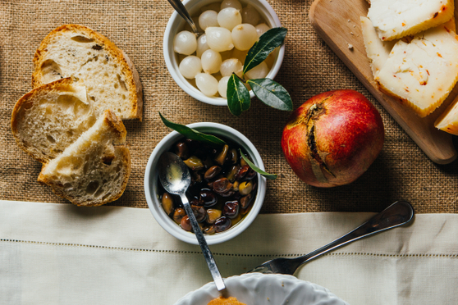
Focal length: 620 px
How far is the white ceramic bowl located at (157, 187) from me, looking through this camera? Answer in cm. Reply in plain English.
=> Approximately 54 centimetres.
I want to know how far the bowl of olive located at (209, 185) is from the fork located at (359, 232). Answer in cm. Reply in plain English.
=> I'd say 14 centimetres.
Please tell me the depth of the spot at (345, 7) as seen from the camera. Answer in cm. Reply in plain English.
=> It's roughly 55 centimetres from the lens.
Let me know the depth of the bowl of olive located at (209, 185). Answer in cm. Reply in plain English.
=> About 53 centimetres from the camera.
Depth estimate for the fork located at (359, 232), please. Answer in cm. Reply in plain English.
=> Roughly 55 centimetres from the viewpoint.
